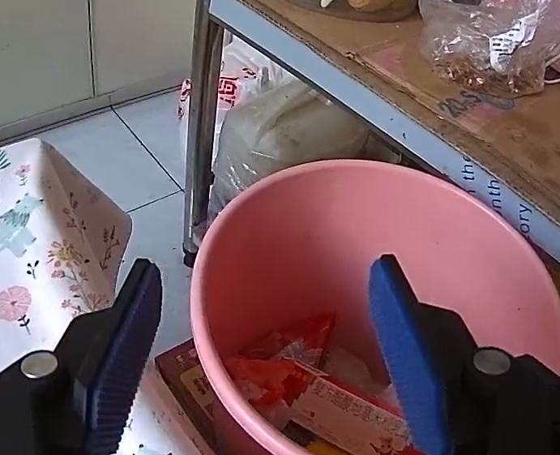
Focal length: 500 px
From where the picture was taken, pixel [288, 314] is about 428 mm away.
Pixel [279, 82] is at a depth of 881 mm.
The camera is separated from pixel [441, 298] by 383 mm.
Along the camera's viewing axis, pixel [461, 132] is 355 mm out.
